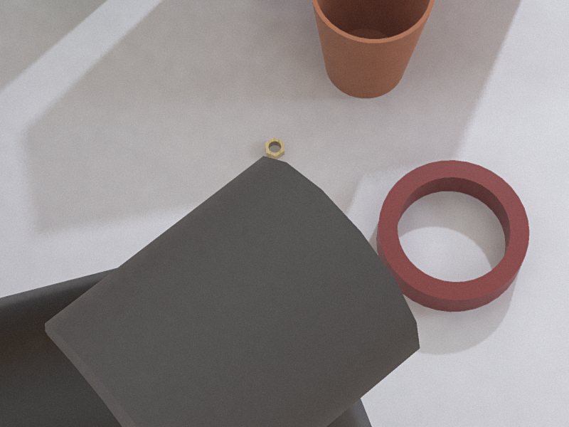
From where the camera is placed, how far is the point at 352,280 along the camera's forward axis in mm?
555

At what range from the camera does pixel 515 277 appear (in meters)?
0.982

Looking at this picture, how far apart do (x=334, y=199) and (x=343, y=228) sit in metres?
0.455

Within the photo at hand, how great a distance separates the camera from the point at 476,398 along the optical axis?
3.139ft

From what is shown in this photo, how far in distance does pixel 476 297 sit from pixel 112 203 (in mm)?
259

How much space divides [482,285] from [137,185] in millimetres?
249

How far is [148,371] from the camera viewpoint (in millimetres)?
535

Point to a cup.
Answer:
[366, 57]

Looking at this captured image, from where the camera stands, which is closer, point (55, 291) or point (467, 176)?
point (55, 291)

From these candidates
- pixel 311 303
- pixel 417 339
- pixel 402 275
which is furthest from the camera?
pixel 402 275

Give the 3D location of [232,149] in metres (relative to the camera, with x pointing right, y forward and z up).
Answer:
(-0.037, 1.026, 0.045)

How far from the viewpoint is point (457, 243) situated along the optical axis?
0.999 metres

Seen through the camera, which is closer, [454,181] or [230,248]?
[230,248]

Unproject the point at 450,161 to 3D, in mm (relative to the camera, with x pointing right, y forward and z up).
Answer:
(114, 996, 35)

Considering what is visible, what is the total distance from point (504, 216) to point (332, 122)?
14.1cm

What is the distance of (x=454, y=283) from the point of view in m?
0.962

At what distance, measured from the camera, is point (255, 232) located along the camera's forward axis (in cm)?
55.8

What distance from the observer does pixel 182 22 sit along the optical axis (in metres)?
1.066
